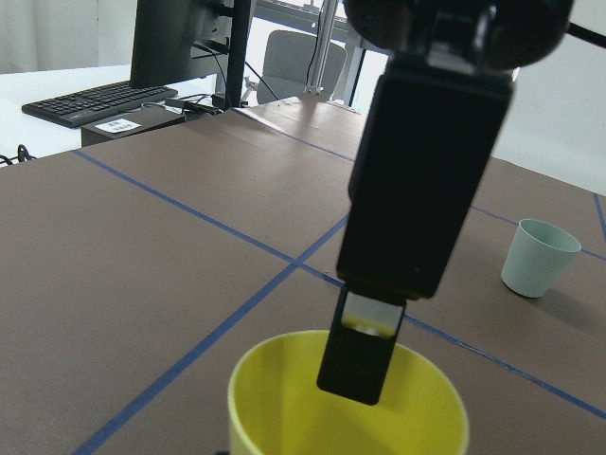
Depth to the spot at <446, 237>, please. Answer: It's about 0.109 m away.
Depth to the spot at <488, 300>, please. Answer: It's about 0.556 m away.
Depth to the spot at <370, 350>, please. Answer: It's about 0.137 m away.
